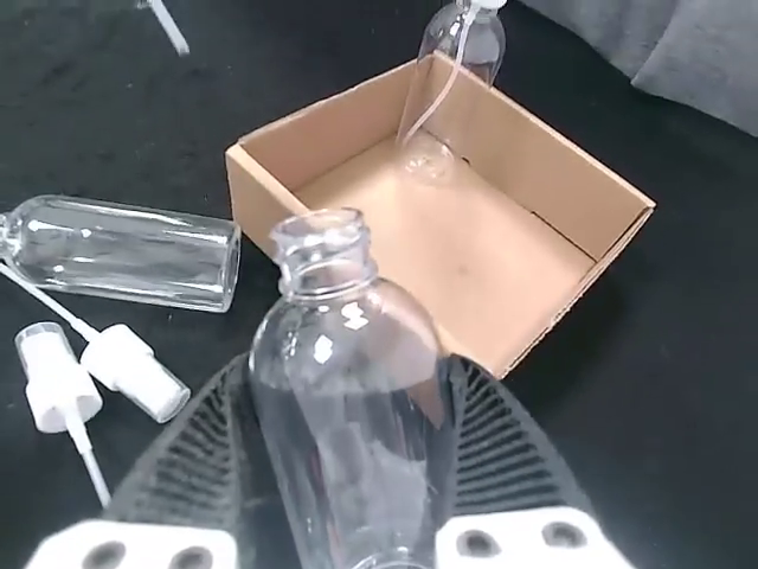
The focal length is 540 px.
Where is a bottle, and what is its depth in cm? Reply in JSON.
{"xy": [77, 245], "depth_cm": 23.1}
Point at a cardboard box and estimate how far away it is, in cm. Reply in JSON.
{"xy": [499, 248], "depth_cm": 30.9}
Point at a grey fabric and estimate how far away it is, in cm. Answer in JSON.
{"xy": [688, 52], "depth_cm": 40.2}
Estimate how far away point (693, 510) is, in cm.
24.4
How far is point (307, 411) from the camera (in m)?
0.123
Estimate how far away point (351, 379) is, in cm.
12.2
